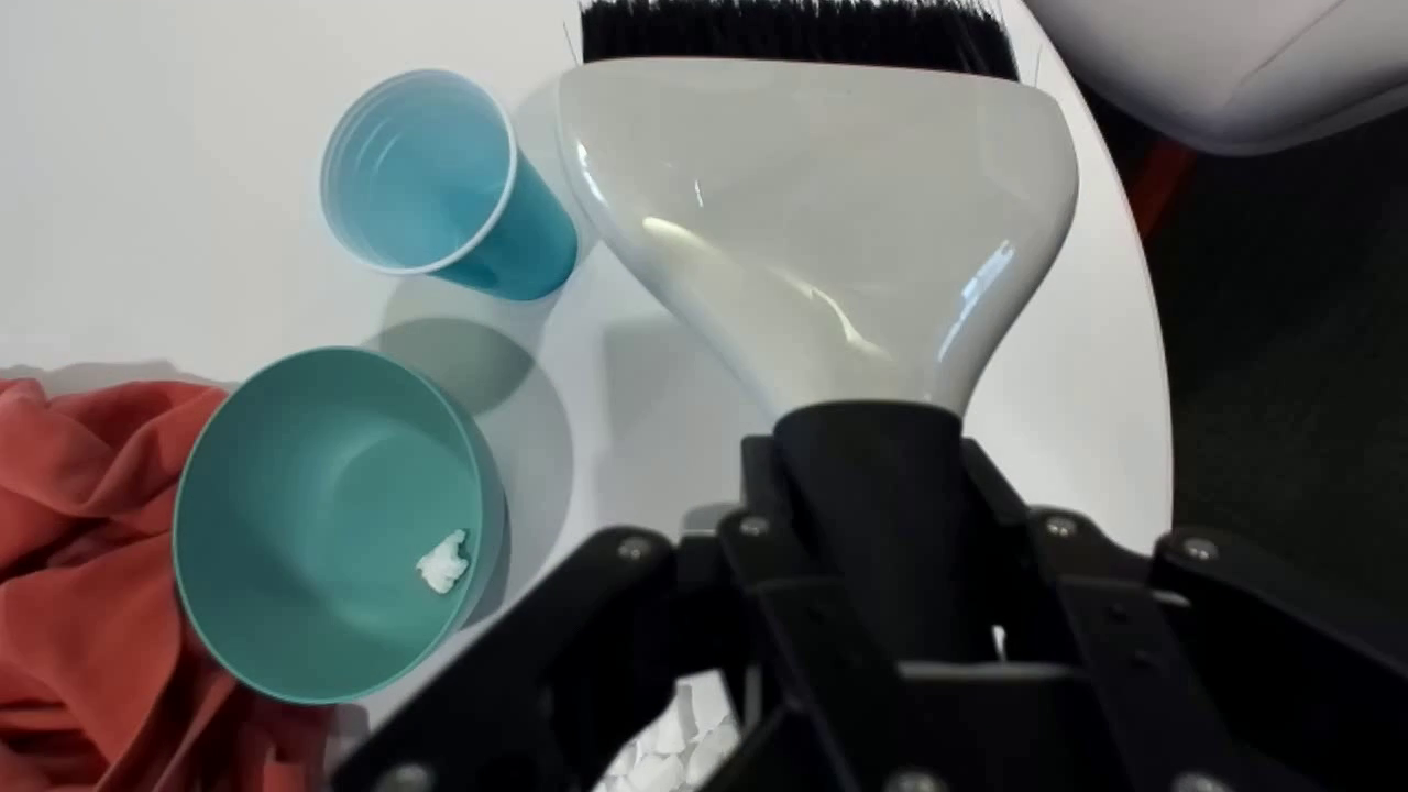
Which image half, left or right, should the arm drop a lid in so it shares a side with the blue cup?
left
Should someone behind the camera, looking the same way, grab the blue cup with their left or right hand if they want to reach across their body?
right
